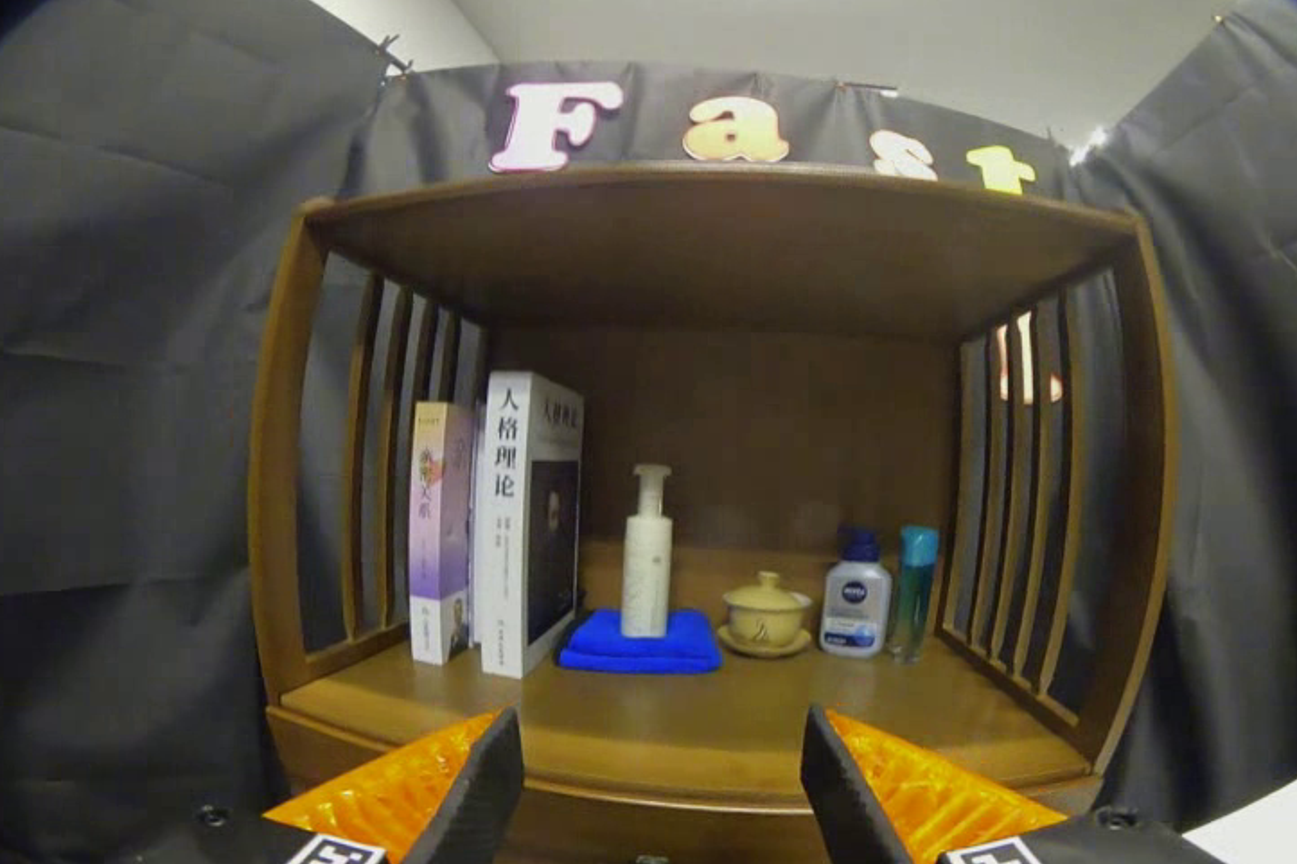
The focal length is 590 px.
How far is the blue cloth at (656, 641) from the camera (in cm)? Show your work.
True size ≈ 12.6 cm
Opposite edges: (568, 641), (715, 641)
Apparent size = 715 − 568 = 147 px
Depth = focal length × true size ÷ apparent size = 590 × 12.6 ÷ 147 = 50.6 cm
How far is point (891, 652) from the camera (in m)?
0.511
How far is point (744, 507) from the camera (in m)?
0.614
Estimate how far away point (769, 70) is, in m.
1.342
